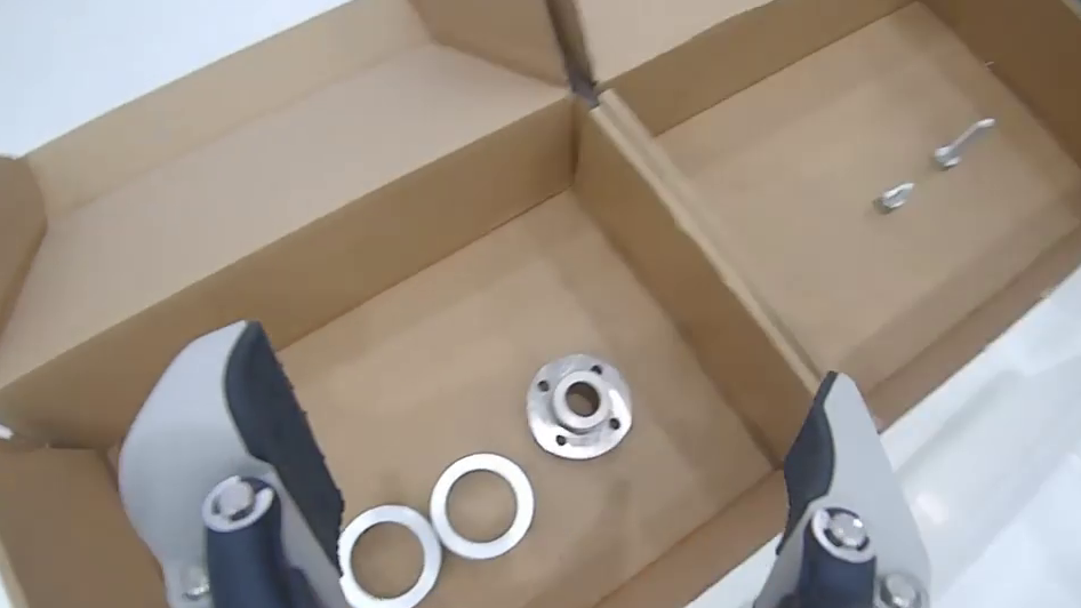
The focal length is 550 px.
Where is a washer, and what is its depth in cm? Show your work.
Location: (505, 469)
Opposite edges: (430, 506), (534, 506)
Span in the image = 534 - 430 = 104 px
Actual span ≈ 5.1 cm
Depth = focal length * actual span / span in the image = 550 * 5.1 / 104 = 27.0 cm
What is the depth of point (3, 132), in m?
1.10
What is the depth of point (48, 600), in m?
0.20
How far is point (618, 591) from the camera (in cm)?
26.8
